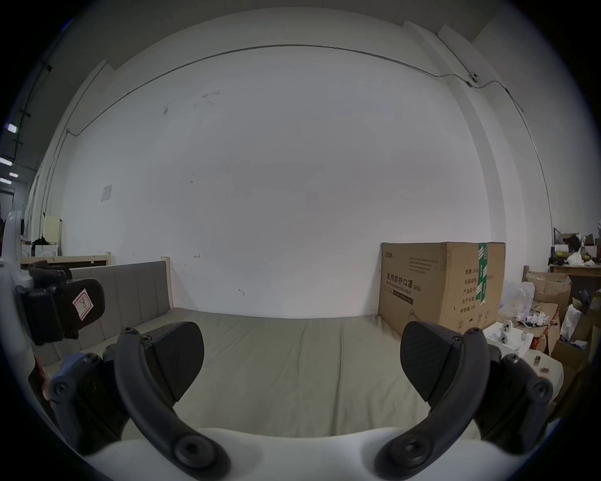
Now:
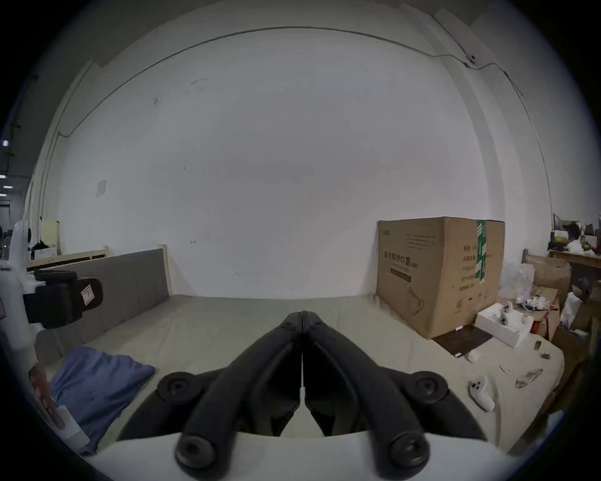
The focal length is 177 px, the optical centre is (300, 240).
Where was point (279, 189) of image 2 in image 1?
[285, 209]
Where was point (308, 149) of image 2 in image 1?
[314, 170]
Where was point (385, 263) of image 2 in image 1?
[388, 285]
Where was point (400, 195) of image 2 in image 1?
[403, 218]
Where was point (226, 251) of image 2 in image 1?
[230, 268]
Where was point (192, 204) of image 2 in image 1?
[198, 219]
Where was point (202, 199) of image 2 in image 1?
[208, 215]
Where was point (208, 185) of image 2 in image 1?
[215, 201]
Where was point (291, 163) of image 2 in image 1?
[297, 184]
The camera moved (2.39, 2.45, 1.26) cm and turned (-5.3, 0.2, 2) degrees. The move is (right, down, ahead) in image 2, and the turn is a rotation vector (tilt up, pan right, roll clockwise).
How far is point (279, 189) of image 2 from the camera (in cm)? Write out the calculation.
Same point in image 1: (285, 209)
Lens distortion: small
With the camera's turn undone = (285, 209) rotated by (5.3, -0.2, -2) degrees = (283, 192)
Parallax in x = 283 − 279 = 4 px, too small to triangulate
Depth ≈ 108.0 cm
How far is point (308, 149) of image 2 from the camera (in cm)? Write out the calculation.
Same point in image 1: (314, 170)
Lens distortion: too large to triangulate
Depth ≈ 106.0 cm
